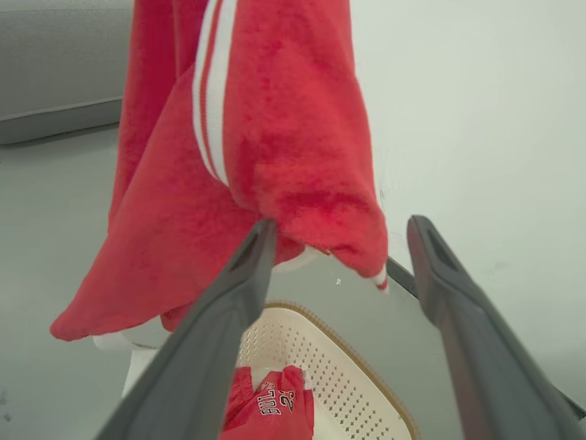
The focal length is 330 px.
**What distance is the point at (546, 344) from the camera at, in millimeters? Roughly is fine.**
about 479 millimetres

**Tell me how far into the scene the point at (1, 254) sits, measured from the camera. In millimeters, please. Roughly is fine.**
about 511 millimetres

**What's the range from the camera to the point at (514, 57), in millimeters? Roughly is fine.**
about 398 millimetres

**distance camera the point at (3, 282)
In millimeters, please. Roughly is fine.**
about 488 millimetres

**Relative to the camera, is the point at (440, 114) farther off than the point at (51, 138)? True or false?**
false

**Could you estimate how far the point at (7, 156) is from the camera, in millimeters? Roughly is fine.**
about 608 millimetres

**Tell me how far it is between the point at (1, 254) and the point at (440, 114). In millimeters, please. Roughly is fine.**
about 693 millimetres

